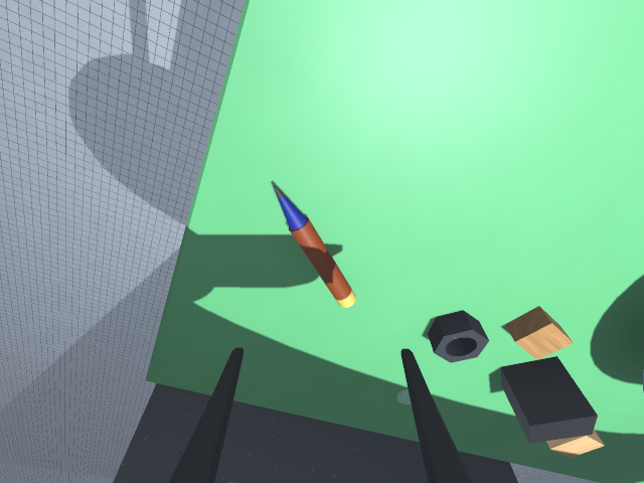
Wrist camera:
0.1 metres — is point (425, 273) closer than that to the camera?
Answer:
no
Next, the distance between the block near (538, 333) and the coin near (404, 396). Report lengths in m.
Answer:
approx. 0.126 metres
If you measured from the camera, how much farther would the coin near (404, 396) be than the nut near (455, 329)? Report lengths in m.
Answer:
approx. 0.072 metres
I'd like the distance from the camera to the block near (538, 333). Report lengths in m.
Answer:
approx. 0.214 metres
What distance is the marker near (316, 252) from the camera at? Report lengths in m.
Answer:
approx. 0.177 metres
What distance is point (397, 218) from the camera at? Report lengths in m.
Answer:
approx. 0.179 metres
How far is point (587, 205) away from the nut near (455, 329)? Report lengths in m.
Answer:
approx. 0.103 metres
